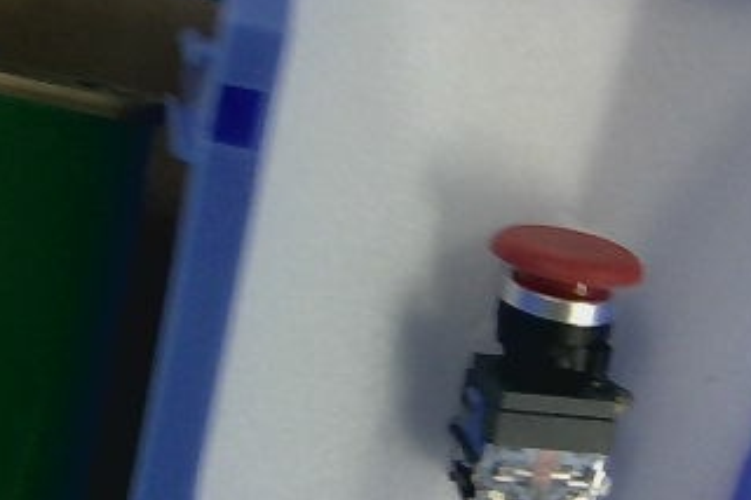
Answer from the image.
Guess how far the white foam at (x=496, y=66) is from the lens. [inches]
Close to 12.0 inches.
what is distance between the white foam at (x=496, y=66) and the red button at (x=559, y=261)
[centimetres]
My estimate is 6.0 centimetres.
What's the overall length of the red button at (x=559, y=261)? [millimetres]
It measures roughly 39 millimetres.
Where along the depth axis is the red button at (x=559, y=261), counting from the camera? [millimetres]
Roughly 281 millimetres from the viewpoint.
